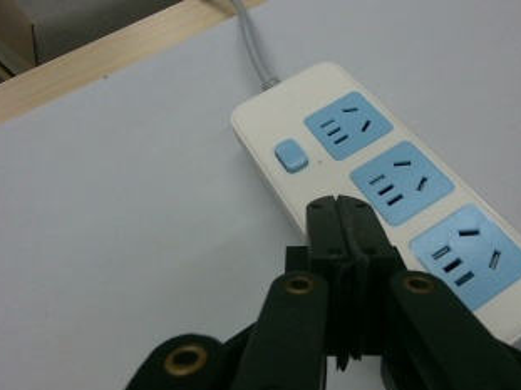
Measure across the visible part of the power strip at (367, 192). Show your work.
True size ≈ 16.4 cm
Endpoints: (263, 93), (518, 336)
Size in pixels = √((518 − 263)² + (336 − 93)²) = 352 px
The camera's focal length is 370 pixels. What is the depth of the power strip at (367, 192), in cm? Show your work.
Depth = focal length × true size ÷ size in pixels = 370 × 16.4 ÷ 352 = 17.2 cm
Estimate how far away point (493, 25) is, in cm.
24.8
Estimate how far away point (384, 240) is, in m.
0.088
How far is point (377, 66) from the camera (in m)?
0.245
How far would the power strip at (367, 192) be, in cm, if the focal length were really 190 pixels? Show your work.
Depth = focal length × true size ÷ size in pixels = 190 × 16.4 ÷ 352 = 8.9 cm
